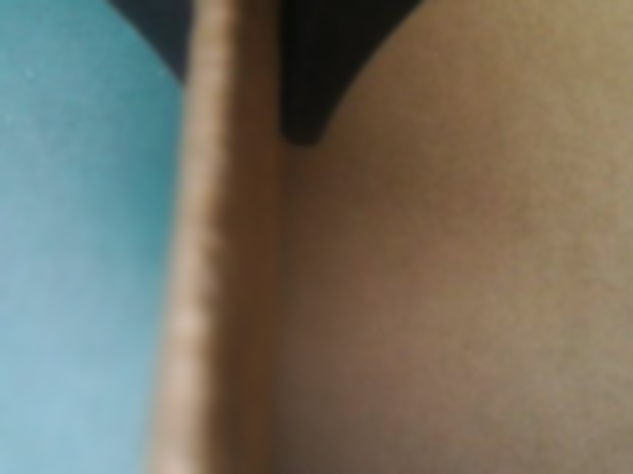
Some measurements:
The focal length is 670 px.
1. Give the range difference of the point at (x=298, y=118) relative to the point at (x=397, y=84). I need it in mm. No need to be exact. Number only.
-78
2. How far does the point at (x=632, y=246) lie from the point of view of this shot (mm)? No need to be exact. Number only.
182
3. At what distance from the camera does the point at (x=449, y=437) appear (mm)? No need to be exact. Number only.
165
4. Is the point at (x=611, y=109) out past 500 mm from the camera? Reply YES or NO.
NO
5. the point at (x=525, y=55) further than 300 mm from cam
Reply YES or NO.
NO
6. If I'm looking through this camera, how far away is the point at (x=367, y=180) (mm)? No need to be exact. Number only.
179
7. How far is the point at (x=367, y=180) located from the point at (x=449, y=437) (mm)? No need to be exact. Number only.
68
